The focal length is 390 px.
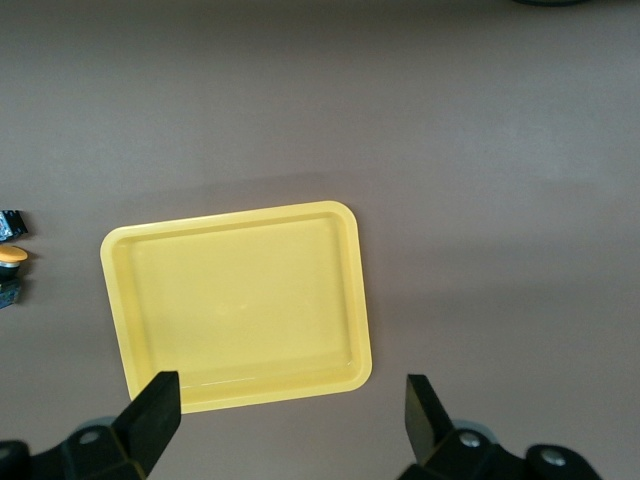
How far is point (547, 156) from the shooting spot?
1.745 feet

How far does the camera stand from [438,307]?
0.554 metres

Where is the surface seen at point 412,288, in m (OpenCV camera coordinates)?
(0.127, 0.067, 0.549)

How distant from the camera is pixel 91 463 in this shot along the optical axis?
9.6 centimetres

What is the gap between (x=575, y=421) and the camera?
0.588 meters

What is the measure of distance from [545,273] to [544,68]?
0.283 m

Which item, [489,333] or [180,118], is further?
[489,333]

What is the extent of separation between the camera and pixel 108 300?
53.3 cm

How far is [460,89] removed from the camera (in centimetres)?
51.5

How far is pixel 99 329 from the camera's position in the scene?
1.765 feet

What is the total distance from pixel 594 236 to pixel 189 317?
588mm

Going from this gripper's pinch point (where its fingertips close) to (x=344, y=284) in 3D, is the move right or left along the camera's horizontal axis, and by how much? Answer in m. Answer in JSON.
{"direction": "right", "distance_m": 0.041}

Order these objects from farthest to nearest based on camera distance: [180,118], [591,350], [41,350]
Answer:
[591,350], [41,350], [180,118]

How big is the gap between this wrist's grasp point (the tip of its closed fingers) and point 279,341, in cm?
39.9

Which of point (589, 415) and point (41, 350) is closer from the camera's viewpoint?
point (41, 350)

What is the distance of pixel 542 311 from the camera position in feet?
1.844

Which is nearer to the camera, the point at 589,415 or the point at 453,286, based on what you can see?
the point at 453,286

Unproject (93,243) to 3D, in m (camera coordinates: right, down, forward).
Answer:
(-0.311, 0.003, 0.522)

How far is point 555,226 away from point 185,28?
568 mm

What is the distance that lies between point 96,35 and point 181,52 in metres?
0.108

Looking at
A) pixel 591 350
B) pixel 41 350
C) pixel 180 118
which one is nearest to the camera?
pixel 180 118

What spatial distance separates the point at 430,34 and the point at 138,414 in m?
0.543

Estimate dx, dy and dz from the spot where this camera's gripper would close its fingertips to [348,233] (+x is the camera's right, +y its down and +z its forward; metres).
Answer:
(0.045, -0.070, 0.342)

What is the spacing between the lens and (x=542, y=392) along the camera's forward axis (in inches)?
22.80

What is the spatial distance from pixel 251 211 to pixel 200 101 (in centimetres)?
15.9

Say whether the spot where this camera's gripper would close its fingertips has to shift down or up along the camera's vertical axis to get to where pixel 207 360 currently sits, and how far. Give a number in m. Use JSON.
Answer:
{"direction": "down", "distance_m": 0.110}

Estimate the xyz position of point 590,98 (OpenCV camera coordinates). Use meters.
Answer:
(0.366, -0.196, 0.524)
